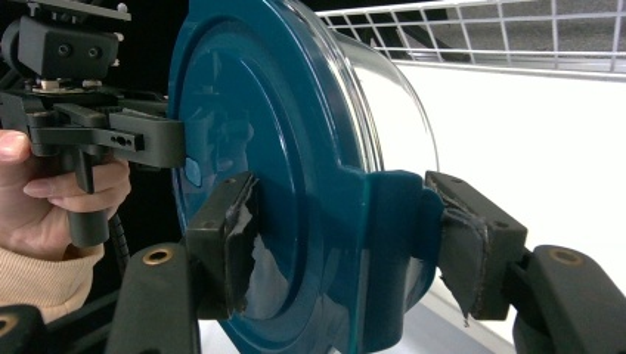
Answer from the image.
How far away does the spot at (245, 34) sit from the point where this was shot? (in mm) approx. 96 millimetres
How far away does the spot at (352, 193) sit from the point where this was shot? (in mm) approx. 68 millimetres
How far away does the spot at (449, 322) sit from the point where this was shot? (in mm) approx. 323 millimetres
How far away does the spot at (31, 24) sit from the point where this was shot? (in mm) approx. 183 millimetres
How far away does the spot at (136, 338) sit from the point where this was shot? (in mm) approx. 44 millimetres
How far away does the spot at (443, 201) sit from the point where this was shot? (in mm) approx. 81 millimetres
